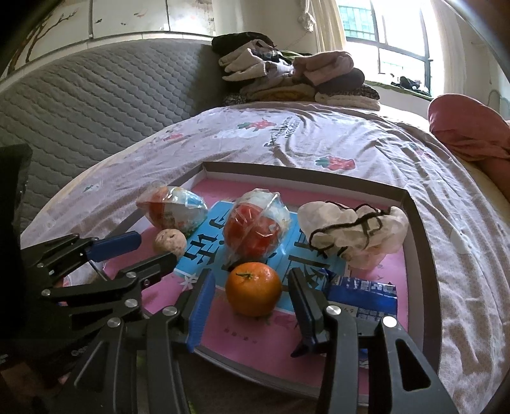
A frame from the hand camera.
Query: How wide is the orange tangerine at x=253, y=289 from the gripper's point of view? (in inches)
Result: About 1.4 inches
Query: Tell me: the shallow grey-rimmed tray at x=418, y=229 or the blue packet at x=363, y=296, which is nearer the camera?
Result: The blue packet
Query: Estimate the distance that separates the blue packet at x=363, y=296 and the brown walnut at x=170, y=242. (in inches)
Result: About 6.3 inches
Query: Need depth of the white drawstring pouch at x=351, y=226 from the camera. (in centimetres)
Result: About 9.9 centimetres
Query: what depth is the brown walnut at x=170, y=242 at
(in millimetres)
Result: About 166 millimetres
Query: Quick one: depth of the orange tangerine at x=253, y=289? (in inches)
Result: About 4.6 inches
